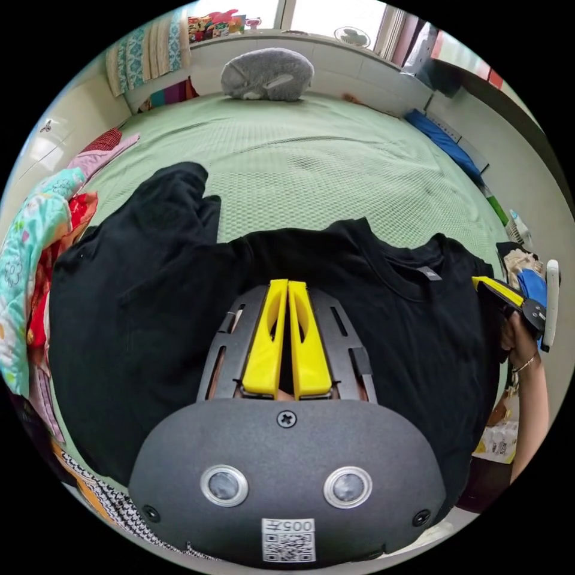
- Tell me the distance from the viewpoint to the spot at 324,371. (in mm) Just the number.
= 76
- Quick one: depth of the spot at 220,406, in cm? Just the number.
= 5.2
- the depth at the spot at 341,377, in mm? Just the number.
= 73
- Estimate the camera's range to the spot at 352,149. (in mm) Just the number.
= 318
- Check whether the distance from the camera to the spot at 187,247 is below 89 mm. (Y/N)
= N
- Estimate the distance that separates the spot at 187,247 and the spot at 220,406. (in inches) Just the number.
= 5.8
